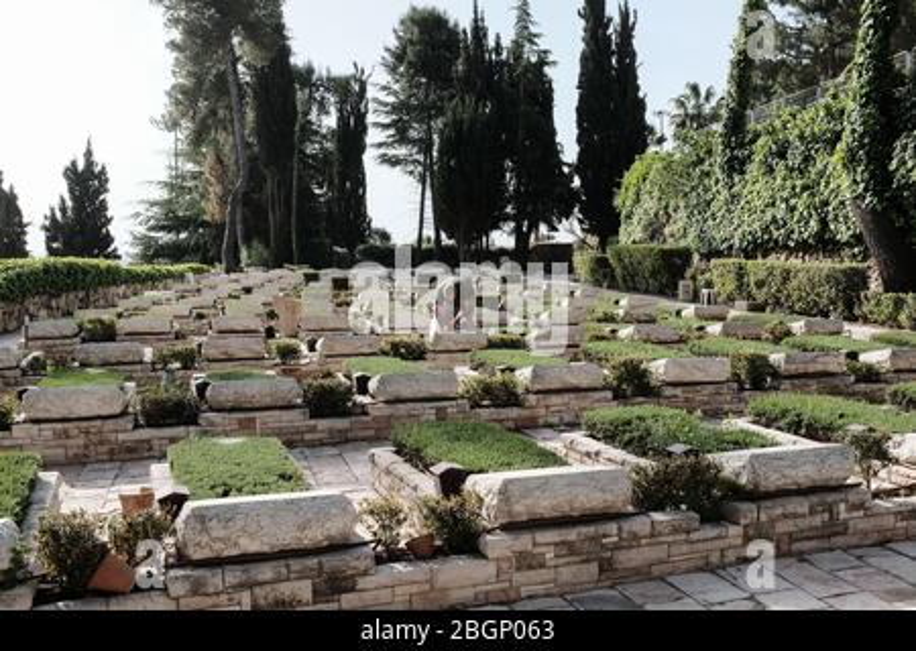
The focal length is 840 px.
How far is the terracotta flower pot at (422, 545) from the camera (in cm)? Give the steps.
Edges: (406, 547), (436, 547)
Real size ≈ 18.4 cm
Size in the image = 436 − 406 = 30 px
Distance = focal length × real size / size in the image = 840 × 18.4 / 30 = 515.2 cm
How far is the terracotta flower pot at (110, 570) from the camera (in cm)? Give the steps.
Edges: (88, 583), (134, 583)
Real size ≈ 25.2 cm
Size in the image = 134 − 88 = 46 px
Distance = focal length × real size / size in the image = 840 × 25.2 / 46 = 460.2 cm
